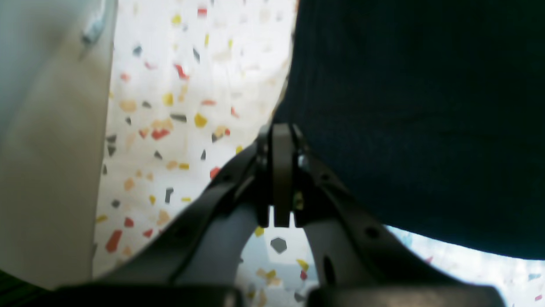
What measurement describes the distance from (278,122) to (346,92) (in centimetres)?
6.4

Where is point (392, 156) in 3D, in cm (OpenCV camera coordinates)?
(10.1, 0.3, 19.9)

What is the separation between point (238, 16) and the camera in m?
0.218

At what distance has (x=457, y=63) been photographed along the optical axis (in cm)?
19.0

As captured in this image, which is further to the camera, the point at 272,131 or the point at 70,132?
the point at 70,132

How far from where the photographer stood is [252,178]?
0.290ft

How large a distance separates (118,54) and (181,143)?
0.103 metres

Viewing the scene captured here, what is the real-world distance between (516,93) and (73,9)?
407mm

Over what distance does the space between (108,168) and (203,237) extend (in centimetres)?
20.8

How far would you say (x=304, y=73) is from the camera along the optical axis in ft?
0.689

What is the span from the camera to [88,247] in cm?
23.5

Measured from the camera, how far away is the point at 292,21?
21.1 centimetres

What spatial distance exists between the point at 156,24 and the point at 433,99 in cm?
25.6

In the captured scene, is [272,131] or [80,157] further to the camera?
[80,157]

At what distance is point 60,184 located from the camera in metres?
0.240

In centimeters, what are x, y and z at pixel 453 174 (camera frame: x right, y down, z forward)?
(14.9, 1.7, 19.2)

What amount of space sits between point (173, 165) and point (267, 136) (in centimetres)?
14.8

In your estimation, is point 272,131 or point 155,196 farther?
point 155,196

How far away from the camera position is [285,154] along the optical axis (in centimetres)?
9.8

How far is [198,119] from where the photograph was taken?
0.222 metres

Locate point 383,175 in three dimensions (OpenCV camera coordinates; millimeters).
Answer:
(94, 19, 200)
